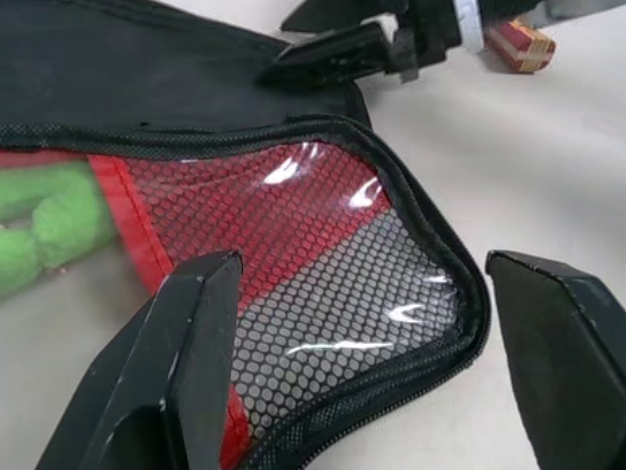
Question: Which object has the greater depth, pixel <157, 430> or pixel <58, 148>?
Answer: pixel <58, 148>

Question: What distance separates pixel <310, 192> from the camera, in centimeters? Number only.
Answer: 21.7

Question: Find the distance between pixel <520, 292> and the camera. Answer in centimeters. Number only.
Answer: 9.2

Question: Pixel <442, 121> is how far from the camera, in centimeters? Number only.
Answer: 29.0

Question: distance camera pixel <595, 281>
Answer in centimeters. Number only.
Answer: 7.6

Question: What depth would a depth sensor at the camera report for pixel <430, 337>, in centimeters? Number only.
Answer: 18.6

